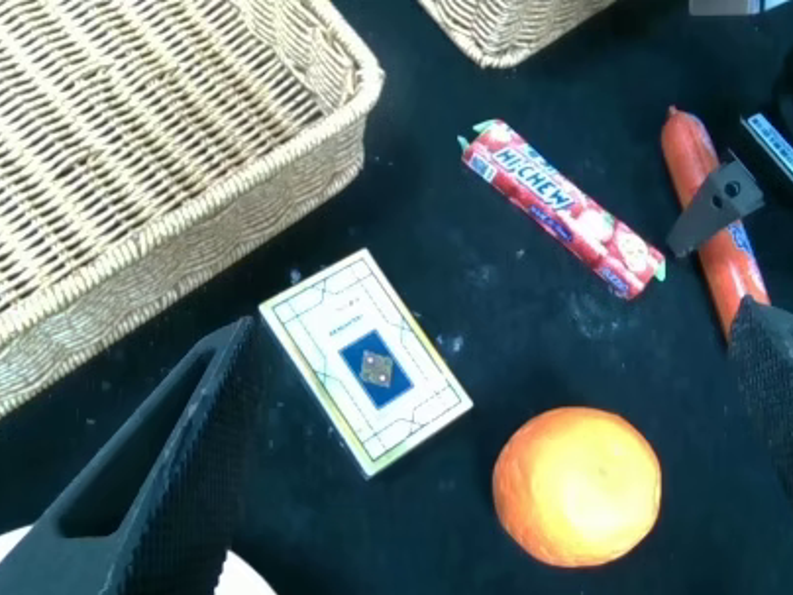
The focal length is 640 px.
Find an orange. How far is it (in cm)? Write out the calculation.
Location: (578, 478)
Endpoints: (495, 487), (660, 487)
Apparent span = 660 - 495 = 165 px
Actual span ≈ 6.9 cm
Distance from the camera = focal length * actual span / apparent span = 640 * 6.9 / 165 = 26.8 cm
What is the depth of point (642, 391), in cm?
34.4
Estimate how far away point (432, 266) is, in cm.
33.7
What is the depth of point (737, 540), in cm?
33.2
